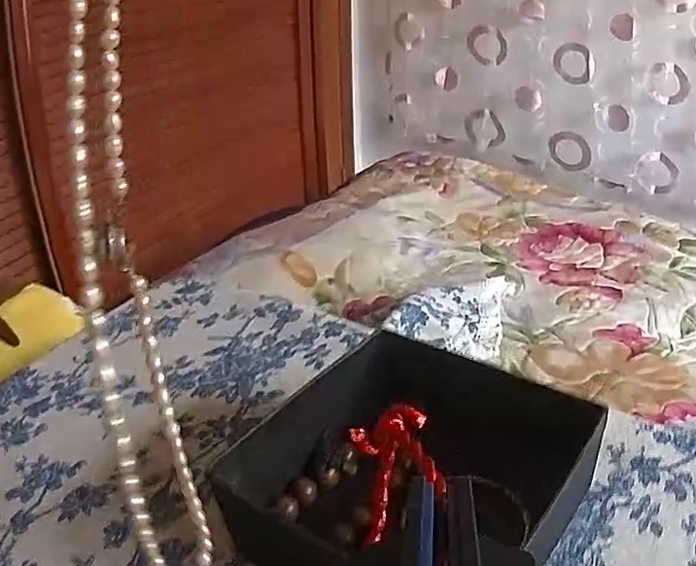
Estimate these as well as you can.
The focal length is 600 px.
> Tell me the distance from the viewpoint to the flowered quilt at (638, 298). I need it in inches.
38.5 inches.
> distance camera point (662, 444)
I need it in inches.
11.4 inches.
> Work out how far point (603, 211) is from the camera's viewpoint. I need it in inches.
51.2 inches.
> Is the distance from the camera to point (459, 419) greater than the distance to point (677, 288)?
No.
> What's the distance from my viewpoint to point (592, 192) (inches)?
79.4 inches.
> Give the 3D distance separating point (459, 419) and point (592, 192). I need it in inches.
76.8 inches.
